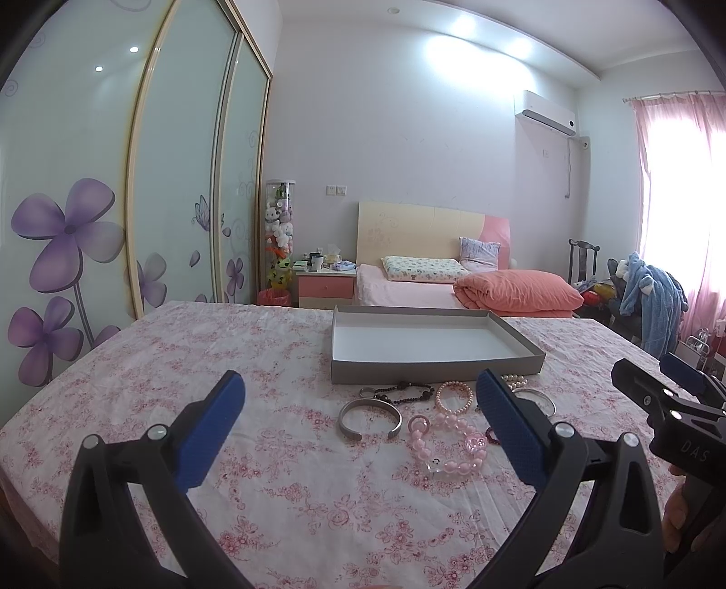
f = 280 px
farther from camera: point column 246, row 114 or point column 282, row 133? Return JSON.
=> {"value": "point column 282, row 133"}
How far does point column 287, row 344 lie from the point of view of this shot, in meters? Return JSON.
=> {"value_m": 0.43}
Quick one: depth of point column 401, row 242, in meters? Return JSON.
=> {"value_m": 2.37}
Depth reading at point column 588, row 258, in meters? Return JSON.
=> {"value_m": 2.16}
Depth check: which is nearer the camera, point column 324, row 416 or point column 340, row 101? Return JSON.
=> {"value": "point column 324, row 416"}
